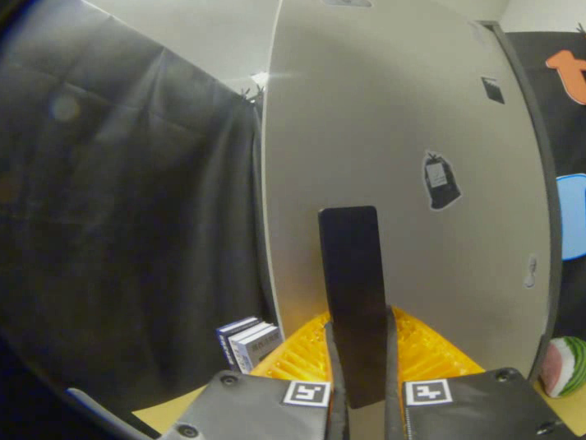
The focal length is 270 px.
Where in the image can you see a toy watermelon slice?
(568, 365)

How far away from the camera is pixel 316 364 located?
3.66 inches

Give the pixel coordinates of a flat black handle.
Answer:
(352, 280)

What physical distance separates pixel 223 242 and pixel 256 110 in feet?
2.25

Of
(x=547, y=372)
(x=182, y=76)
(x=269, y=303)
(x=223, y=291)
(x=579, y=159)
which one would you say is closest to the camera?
(x=547, y=372)

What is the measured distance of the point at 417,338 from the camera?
0.330 ft

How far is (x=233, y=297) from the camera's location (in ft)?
3.32

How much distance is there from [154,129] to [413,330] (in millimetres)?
858

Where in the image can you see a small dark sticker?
(440, 181)

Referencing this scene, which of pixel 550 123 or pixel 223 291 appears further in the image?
pixel 223 291

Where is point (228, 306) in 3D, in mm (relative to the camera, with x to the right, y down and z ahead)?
(-268, 378, 987)

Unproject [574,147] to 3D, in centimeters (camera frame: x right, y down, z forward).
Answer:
(81.7, -24.3, 43.8)

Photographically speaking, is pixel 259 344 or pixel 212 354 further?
pixel 212 354

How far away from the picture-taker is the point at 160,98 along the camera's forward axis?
0.70 meters

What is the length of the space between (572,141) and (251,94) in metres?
1.33

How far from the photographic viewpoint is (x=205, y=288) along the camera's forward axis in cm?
91.0

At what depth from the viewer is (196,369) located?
777mm

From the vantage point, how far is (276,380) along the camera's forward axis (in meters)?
0.08

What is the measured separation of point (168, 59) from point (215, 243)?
2.503 feet

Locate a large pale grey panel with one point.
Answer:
(405, 141)

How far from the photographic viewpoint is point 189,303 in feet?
2.78
